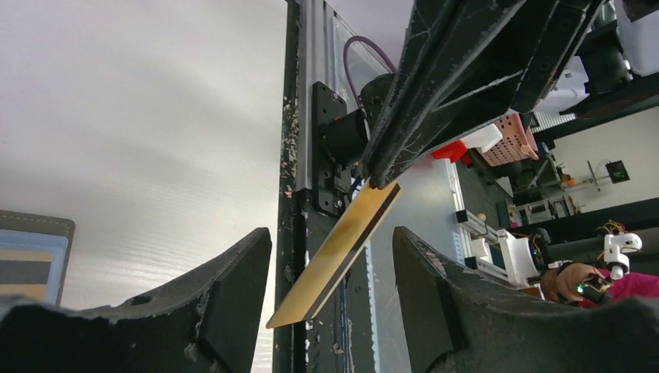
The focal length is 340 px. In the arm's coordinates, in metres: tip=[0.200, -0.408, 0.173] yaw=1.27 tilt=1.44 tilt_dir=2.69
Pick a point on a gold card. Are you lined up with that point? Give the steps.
Gold card: at (339, 250)
Where the gripper would land if it went straight down: (167, 285)
Gap right in the picture ≈ 0.013 m
Gap up in the picture ≈ -0.005 m (measured in the arm's xy plane; from this camera angle, the point appears above the landing spot)
Picture right, in the arm's axes = (cos(yaw), sin(yaw)) = (cos(1.27), sin(1.27)) = (0.296, 0.955)
Picture up, in the arm's axes = (-sin(yaw), cos(yaw)) = (-0.955, 0.296)
Move = gap right × picture right + gap up × picture up = 0.013 × (0.296, 0.955) + (-0.005) × (-0.955, 0.296) = (0.009, 0.011) m
Goal = tip + move = (0.200, -0.408) + (0.009, 0.011) = (0.209, -0.397) m
Length of the move = √(0.009² + 0.011²) = 0.014 m
Lined up (within 0.02 m)? 0.014 < 0.02, so yes
